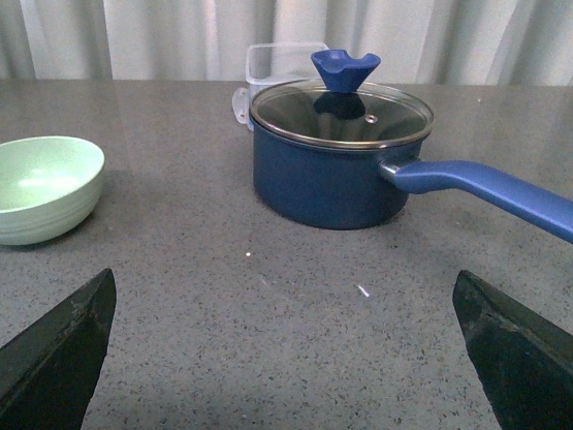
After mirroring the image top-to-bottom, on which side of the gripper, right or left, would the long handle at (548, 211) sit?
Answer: right
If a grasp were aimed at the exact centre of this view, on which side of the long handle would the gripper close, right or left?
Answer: left
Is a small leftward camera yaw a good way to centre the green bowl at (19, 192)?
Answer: yes
